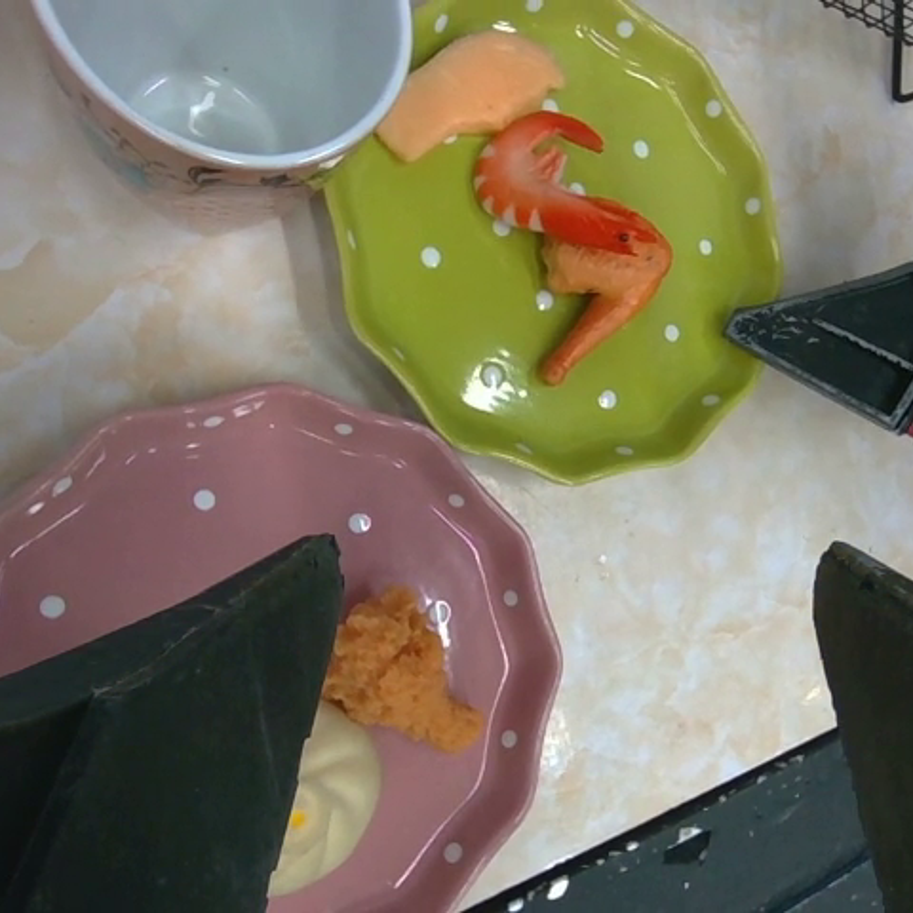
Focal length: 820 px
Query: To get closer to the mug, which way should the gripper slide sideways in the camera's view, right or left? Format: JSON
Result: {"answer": "left"}
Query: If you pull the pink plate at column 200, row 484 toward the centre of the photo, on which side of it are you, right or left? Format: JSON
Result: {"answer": "right"}
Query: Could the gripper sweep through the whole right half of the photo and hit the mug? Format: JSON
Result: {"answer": "no"}
